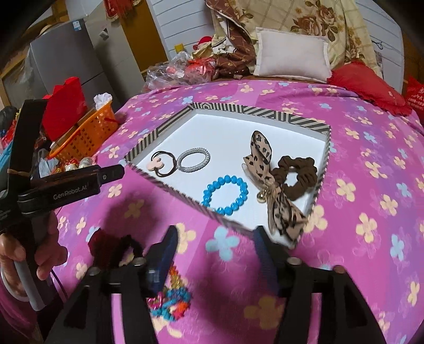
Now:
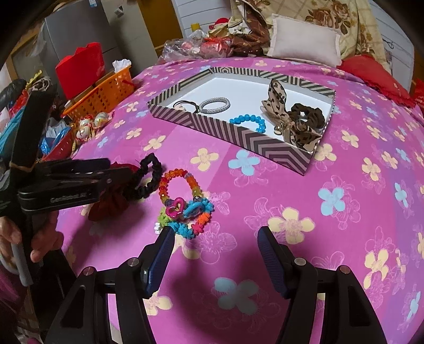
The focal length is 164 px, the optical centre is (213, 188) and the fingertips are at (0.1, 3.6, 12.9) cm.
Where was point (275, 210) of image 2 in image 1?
[252, 299]
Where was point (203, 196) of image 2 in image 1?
[181, 285]
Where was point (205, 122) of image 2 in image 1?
[180, 196]
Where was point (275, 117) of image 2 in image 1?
[258, 180]
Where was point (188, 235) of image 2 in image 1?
[170, 320]
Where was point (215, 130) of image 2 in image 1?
[191, 204]
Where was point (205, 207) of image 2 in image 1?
[183, 297]
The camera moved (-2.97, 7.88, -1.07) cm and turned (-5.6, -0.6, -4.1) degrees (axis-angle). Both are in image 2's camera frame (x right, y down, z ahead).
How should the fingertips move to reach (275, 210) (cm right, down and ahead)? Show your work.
Match in image 1: (252, 299)
Lens distortion: too large to triangulate
Estimated depth ~ 15.5 cm
Right of the camera ~ 6.3 cm
Down from the camera ~ 2.3 cm
From the fingertips = (right, down, depth) - fingertips = (6.3, 2.3, 15.5) - (0.1, 3.6, 12.9) = (6.2, -1.3, 2.6) cm
Would closing now pinch that exact spot? no
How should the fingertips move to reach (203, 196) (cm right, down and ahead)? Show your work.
Match in image 1: (181, 285)
Lens distortion: too large to triangulate
Estimated depth ~ 18.1 cm
Right of the camera ~ -1.2 cm
Down from the camera ~ 1.0 cm
From the fingertips = (right, down, depth) - fingertips = (-1.2, 1.0, 18.1) - (0.1, 3.6, 12.9) = (-1.3, -2.6, 5.2) cm
Would closing now pinch that exact spot? no
